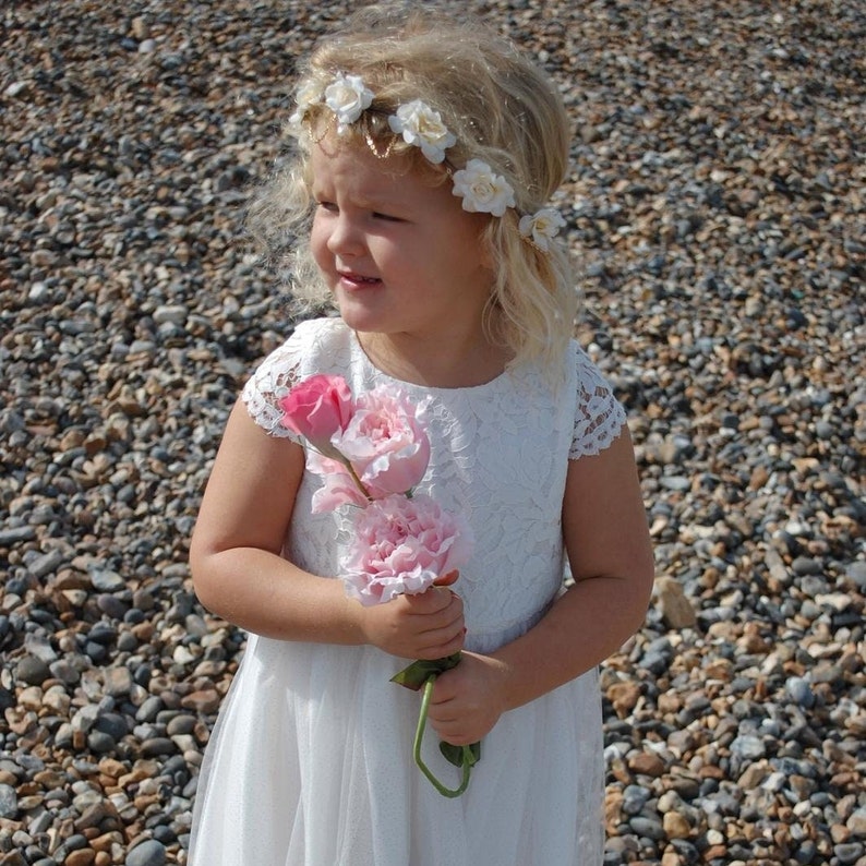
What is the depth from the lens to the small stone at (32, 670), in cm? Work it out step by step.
Edge pixels: (14, 671), (50, 671)
Real span parallel to the image plane ≈ 8.7 cm
Apparent span = 50 - 14 = 36 px
Focal length ≈ 1350 px
Depth = focal length * real span / apparent span = 1350 * 8.7 / 36 = 326.2 cm
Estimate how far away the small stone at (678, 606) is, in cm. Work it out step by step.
Edge pixels: (659, 577), (686, 628)
Real span parallel to the image plane ≈ 15.5 cm
Apparent span = sqrt((686 - 659)^2 + (628 - 577)^2) = 58 px
Depth = focal length * real span / apparent span = 1350 * 15.5 / 58 = 360.8 cm
